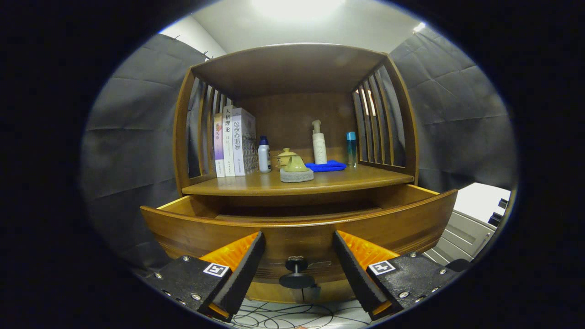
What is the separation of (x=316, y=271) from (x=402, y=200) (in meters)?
0.263

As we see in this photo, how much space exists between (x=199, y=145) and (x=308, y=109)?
0.443 m

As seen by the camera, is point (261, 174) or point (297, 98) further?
point (297, 98)

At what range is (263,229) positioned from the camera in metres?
0.140

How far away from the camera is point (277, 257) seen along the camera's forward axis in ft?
0.463

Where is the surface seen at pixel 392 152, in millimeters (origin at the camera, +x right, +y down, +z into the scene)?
(263, -57, 348)

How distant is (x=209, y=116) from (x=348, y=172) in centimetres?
46.8

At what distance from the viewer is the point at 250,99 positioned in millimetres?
567

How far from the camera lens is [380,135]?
1.260 ft

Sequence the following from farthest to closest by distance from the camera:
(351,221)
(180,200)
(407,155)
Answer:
(407,155) → (180,200) → (351,221)

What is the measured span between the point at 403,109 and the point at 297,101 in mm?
434

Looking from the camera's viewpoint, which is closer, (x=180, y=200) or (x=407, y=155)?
(x=180, y=200)

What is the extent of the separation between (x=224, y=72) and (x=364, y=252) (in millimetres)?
536

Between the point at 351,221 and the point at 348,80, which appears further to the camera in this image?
the point at 348,80

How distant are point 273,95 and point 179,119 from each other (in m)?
0.428

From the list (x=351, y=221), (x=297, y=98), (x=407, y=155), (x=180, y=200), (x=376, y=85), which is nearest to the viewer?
(x=351, y=221)

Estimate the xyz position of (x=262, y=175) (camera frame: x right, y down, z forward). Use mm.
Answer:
(-102, 17, 435)

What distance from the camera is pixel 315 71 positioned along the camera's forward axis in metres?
0.375

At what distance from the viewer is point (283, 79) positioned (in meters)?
0.425

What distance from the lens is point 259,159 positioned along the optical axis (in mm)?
479

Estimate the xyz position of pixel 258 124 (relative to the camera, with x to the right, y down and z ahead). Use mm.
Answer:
(-159, -221, 585)

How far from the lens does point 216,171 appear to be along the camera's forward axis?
441 mm

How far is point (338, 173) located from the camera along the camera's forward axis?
0.386 m
